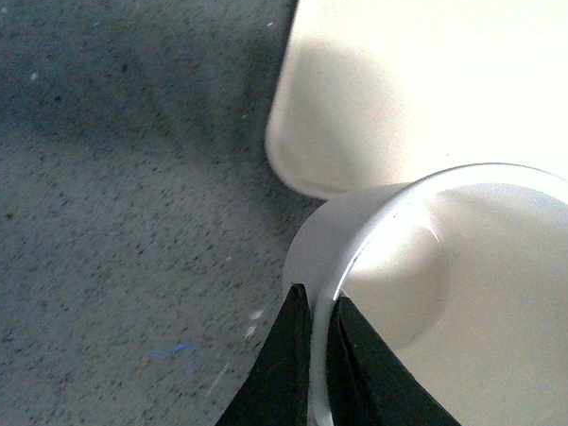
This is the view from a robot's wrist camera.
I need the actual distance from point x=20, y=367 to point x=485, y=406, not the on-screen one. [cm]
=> around 22.7 centimeters
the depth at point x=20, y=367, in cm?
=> around 20.1 centimeters
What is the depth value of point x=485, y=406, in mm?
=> around 129 millimeters
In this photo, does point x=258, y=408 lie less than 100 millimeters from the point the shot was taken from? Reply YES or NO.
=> YES
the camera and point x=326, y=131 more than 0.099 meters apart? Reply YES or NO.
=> YES
